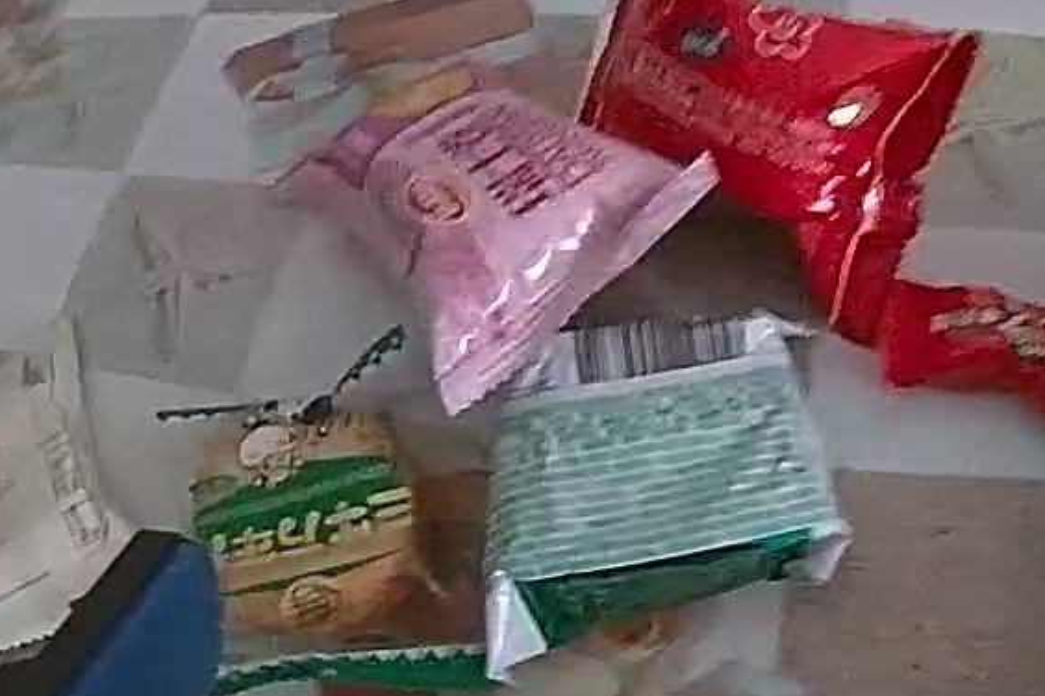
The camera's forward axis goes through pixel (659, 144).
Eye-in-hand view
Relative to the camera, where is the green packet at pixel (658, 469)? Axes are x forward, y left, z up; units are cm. [20.7, 0.4, -4.8]
